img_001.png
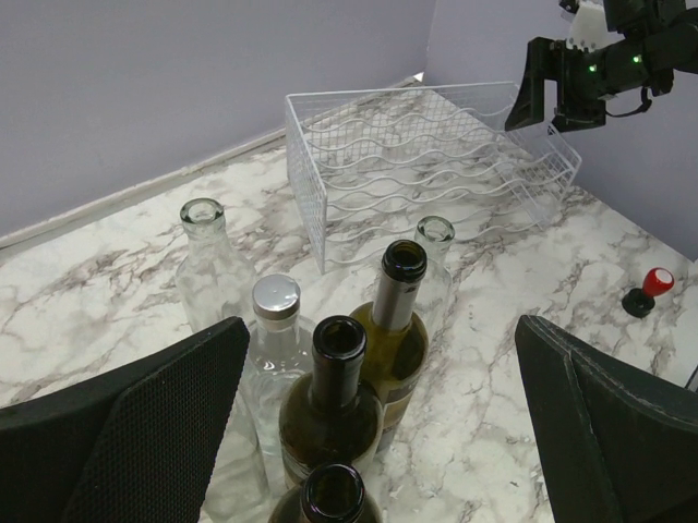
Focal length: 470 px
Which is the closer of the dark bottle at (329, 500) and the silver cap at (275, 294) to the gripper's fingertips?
dark bottle
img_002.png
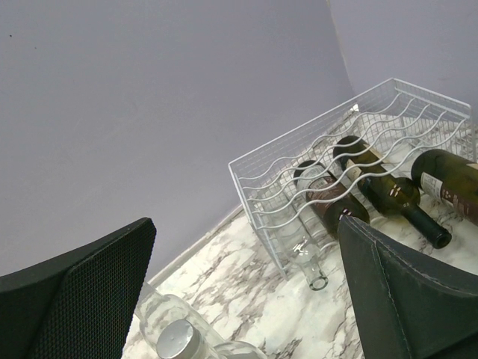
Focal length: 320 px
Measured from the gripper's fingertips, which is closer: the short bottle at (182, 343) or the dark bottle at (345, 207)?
short bottle
